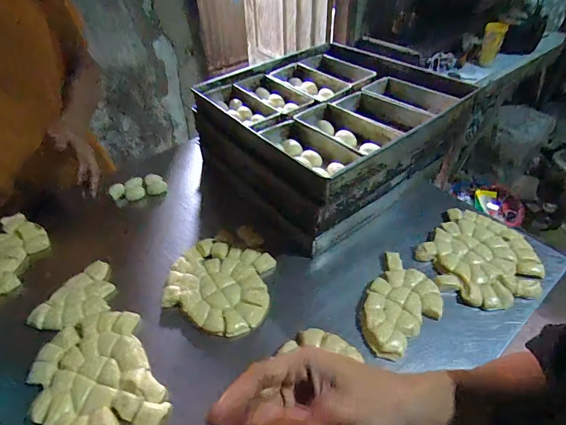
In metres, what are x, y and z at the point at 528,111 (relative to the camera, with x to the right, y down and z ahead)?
(1.399, -0.572, 2.078)

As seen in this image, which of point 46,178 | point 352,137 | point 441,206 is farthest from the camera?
point 441,206

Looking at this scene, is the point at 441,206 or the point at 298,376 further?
the point at 441,206

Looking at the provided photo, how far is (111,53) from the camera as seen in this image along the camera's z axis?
1.135 metres

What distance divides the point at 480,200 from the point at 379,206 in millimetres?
1117

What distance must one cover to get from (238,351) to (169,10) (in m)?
1.058

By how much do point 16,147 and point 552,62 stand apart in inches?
96.09

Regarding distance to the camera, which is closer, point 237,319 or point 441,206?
point 237,319

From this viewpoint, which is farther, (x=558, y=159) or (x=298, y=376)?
(x=558, y=159)

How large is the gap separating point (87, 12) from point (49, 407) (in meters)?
1.033

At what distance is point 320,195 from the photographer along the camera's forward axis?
2.001 ft

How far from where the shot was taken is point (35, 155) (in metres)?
0.757

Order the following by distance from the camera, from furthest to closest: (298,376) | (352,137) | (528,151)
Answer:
(528,151), (352,137), (298,376)

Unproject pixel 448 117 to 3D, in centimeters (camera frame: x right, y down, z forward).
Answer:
(32.2, -18.5, 71.2)

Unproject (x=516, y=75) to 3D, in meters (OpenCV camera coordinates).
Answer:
(1.099, -0.645, 1.718)

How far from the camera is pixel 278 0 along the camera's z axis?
2.031m

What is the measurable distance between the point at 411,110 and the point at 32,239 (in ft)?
2.697

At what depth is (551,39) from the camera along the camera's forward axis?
67.61 inches

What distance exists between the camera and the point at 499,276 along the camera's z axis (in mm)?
672

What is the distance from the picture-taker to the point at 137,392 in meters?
0.528

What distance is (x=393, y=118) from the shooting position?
753mm

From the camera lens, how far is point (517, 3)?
1.427 m

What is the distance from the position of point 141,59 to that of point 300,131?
2.581 feet
